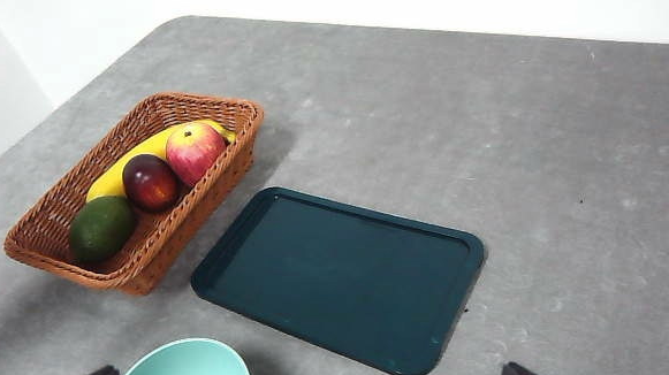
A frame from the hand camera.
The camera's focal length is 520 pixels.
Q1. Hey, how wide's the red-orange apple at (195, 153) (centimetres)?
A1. My estimate is 6.7 centimetres.

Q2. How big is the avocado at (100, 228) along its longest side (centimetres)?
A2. It's about 8.1 centimetres long.

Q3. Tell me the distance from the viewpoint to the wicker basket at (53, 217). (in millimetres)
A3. About 606 millimetres from the camera.

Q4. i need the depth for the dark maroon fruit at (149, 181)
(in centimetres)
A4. Depth: 57.6 centimetres.

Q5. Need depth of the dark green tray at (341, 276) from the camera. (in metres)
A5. Depth: 0.508 metres.

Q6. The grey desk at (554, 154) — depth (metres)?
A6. Roughly 0.553 metres from the viewpoint.

